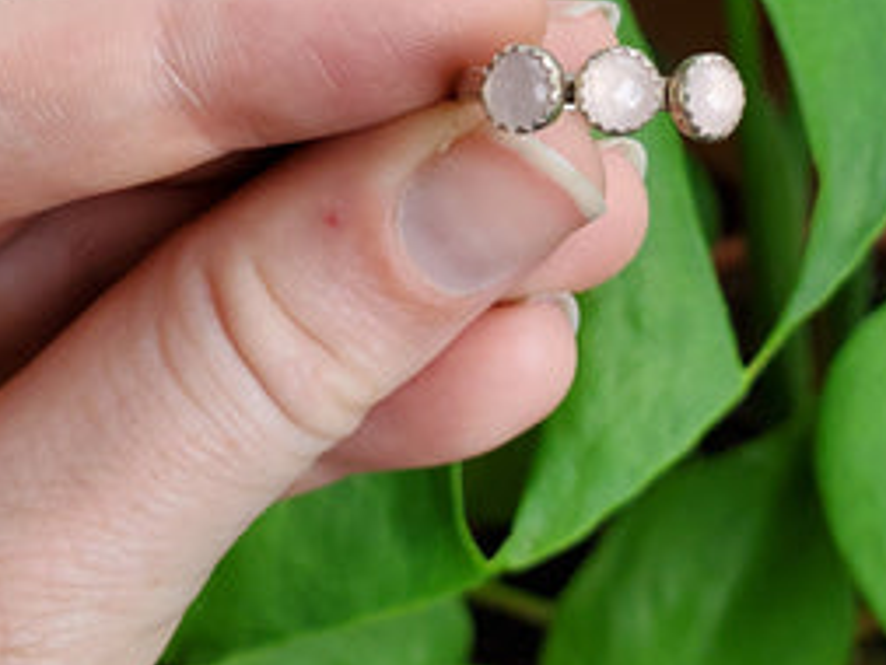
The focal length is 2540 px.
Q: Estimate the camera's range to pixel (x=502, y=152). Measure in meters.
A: 0.208 meters
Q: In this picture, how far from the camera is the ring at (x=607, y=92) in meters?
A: 0.206 meters
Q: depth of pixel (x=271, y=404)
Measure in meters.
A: 0.211 meters
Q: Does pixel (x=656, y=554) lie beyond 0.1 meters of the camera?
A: yep
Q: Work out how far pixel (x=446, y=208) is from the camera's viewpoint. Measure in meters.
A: 0.210 meters
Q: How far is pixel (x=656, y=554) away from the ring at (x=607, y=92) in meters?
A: 0.107 meters
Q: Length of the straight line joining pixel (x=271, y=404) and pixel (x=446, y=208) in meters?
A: 0.022 meters
